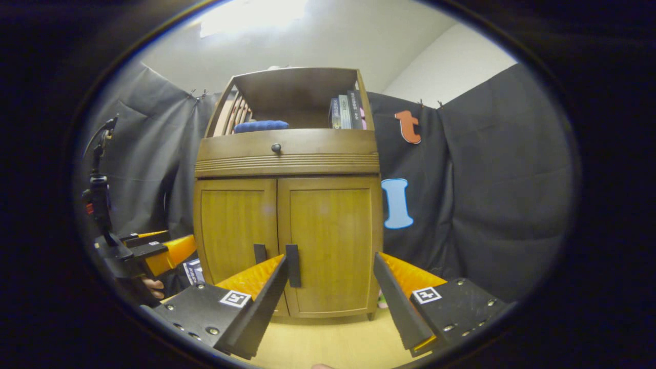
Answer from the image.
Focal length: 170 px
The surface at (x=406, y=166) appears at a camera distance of 0.90 m.
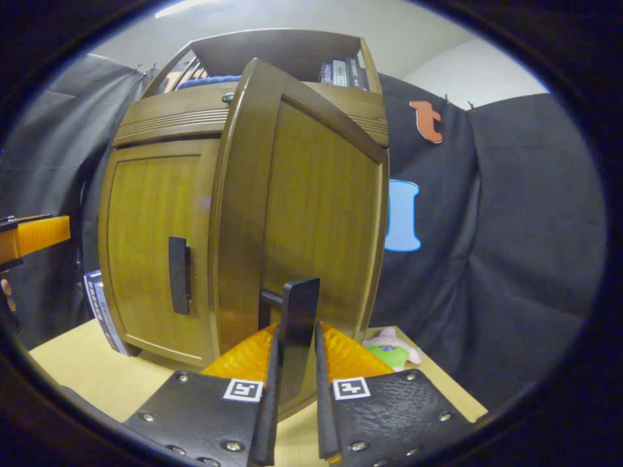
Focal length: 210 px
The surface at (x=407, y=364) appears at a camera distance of 0.45 m.
